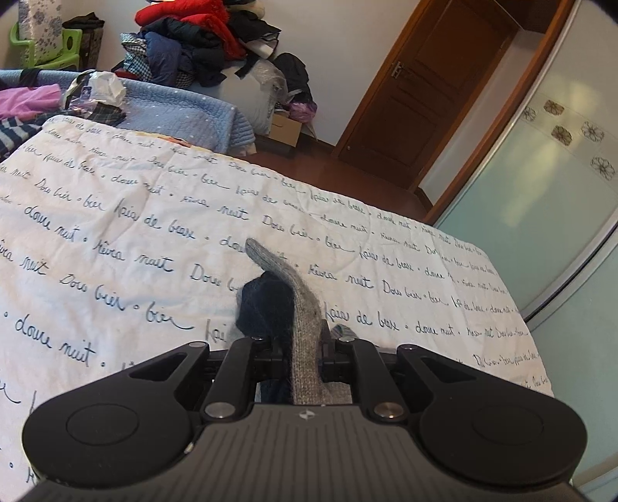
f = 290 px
### Tell me the distance from the camera to the spot at pixel (72,296). Measure in feet. Leave out the unit.
0.7

### Which sits further from the lens, the spot at pixel (383,188) or the bedspread at pixel (116,232)?
spot at pixel (383,188)

### How far does the camera sit from the wooden door at pixel (433,89)? Measure in feet. Leave out the unit.
6.3

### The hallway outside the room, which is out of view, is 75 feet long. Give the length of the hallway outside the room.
The hallway is 75 feet long.

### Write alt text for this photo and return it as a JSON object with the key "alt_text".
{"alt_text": "A black gripper holds a bunched-up piece of dark and grey fabric over a white bed sheet printed with writing, with a pile of clothes and a wooden door in the background."}

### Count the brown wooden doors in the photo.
There is one brown wooden door.

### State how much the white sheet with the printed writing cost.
The photo can't show what the sheet cost, so I can't tell.

### From the camera, how far is the spot at pixel (287,128)? Measure in feet. Leave out the unit.
5.9

